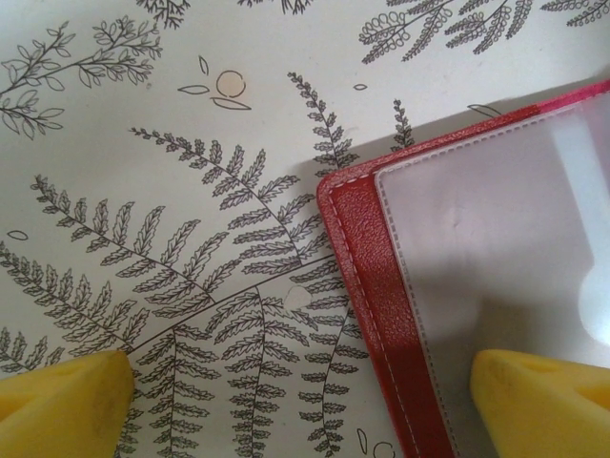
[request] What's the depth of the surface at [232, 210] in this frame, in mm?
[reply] ~97 millimetres.
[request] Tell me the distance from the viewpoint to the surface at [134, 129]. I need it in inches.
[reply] ~3.8 inches.
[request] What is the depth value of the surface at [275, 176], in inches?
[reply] ~3.8 inches.
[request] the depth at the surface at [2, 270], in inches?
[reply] ~3.8 inches.
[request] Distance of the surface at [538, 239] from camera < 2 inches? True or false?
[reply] False.
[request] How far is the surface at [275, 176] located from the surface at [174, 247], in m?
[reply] ~0.032 metres.
